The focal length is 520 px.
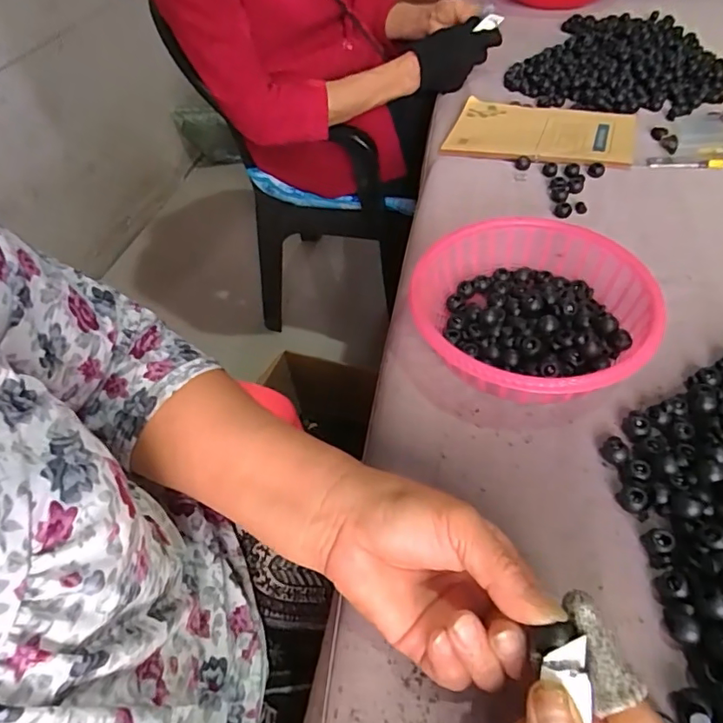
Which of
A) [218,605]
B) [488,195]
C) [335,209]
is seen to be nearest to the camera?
[218,605]

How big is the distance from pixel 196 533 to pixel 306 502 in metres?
0.136

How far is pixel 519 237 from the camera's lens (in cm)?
43.8

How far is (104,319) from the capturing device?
12.34 inches

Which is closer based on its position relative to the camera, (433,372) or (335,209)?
(433,372)

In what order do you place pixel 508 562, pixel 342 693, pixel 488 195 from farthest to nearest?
pixel 488 195 → pixel 342 693 → pixel 508 562

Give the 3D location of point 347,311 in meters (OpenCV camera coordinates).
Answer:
(-0.040, -0.138, 1.429)

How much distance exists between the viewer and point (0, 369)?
21.1cm

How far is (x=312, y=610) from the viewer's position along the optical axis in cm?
40.0

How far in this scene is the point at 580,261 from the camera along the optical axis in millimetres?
428

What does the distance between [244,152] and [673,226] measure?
714 mm

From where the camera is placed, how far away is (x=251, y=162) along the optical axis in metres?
0.929

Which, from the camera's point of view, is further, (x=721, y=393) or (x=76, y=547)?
(x=721, y=393)

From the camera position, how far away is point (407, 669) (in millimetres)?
276

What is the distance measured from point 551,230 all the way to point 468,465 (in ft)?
0.692

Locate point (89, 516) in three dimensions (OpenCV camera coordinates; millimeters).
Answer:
(-112, 63, 216)

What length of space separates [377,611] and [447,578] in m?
0.040

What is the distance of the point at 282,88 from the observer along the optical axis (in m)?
0.707

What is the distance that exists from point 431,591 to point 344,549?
0.167 feet

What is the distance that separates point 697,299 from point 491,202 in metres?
0.214

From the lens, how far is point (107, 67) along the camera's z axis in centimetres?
132.4

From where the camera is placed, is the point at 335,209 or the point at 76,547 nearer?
the point at 76,547

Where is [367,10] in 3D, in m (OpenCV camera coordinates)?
(0.010, -0.629, 0.917)
